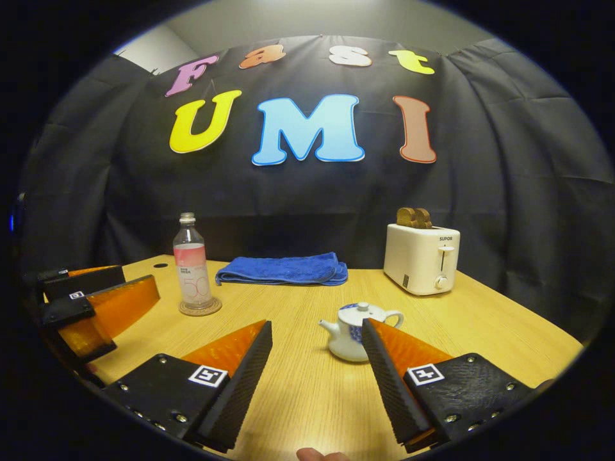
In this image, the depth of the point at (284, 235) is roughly 0.642 meters.
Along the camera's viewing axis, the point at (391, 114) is 0.567 meters out.
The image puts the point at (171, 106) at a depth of 0.603 meters.
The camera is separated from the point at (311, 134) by 0.592 meters.
